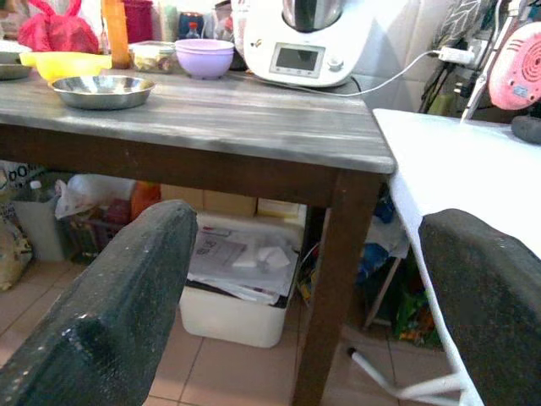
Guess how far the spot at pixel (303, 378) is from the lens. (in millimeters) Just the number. 741
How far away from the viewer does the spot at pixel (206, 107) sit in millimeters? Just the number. 602
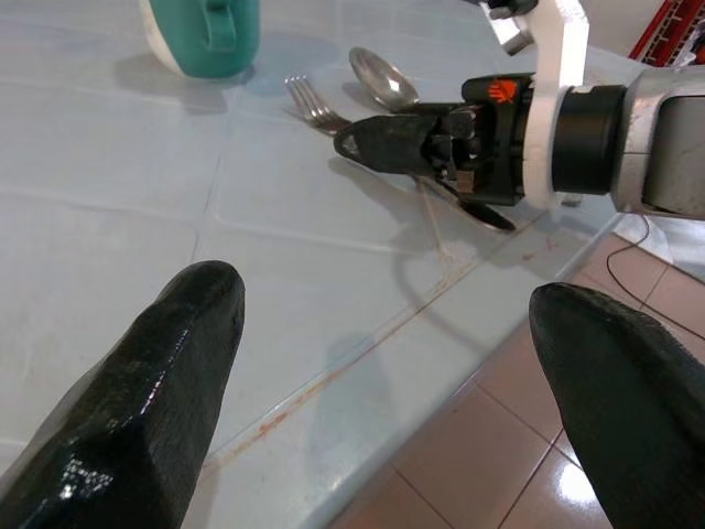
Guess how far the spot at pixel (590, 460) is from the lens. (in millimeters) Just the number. 79
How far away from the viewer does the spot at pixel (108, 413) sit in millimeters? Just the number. 57
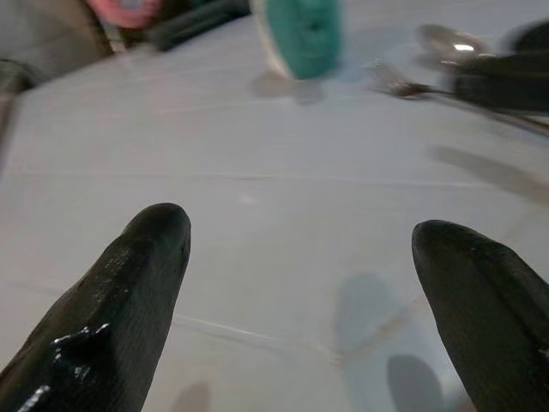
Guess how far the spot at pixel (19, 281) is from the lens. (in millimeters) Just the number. 219
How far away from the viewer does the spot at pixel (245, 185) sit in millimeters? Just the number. 235
